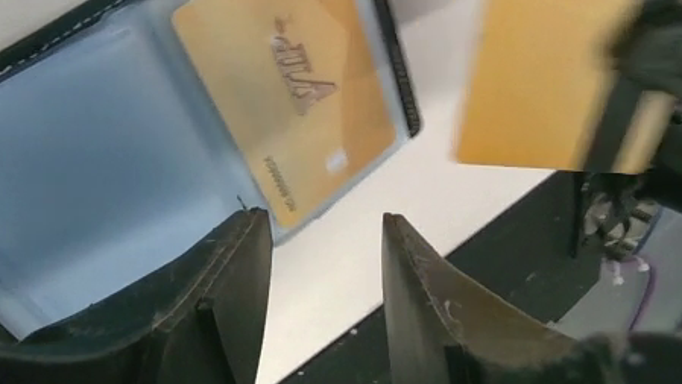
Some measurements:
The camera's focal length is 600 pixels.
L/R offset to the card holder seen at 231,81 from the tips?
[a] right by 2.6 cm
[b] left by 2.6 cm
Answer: b
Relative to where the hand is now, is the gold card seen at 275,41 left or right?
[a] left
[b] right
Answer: a
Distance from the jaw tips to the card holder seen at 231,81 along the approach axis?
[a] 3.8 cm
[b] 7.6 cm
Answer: a
